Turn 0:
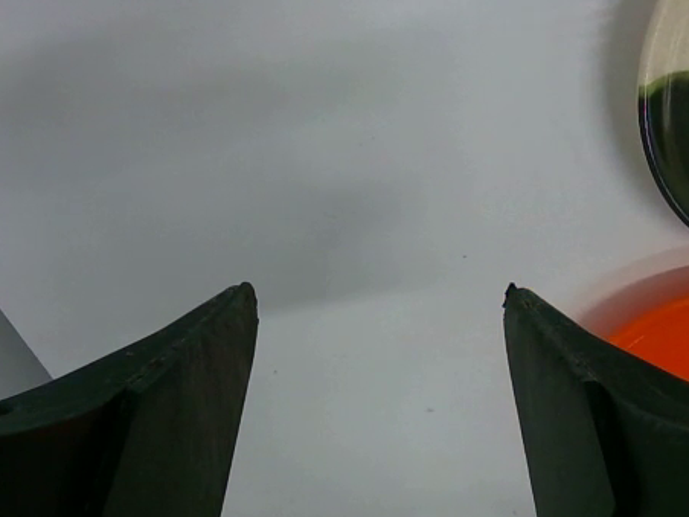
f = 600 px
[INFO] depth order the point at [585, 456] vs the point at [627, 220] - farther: The point at [627, 220].
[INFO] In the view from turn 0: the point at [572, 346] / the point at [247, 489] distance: 27.1 cm.
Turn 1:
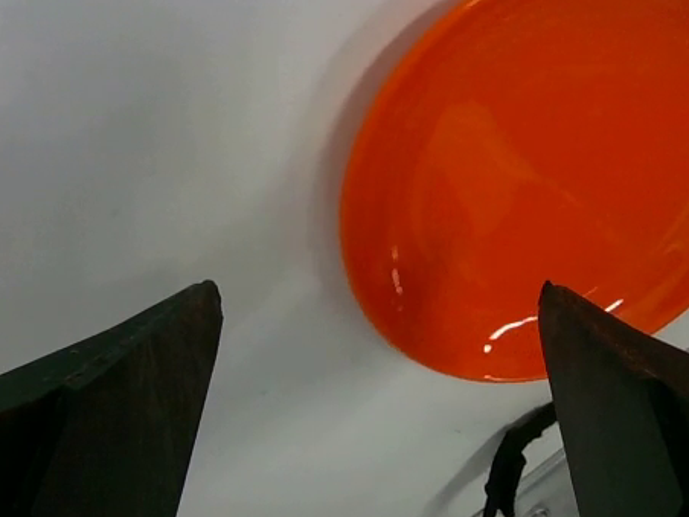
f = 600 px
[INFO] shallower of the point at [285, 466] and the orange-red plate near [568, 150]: The orange-red plate near [568, 150].
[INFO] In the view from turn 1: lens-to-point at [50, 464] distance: 8.5 cm.
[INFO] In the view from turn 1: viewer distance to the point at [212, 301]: 15.3 cm.
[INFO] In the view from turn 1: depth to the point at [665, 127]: 18.1 cm.
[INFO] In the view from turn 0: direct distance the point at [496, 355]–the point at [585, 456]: 17.6 cm.
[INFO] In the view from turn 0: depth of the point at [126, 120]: 21.8 cm.
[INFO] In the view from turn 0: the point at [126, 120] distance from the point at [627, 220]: 18.5 cm.
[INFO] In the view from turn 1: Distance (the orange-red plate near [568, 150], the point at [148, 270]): 13.5 cm.
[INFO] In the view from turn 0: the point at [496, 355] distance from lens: 25.6 cm.
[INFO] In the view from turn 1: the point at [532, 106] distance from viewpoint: 17.1 cm.
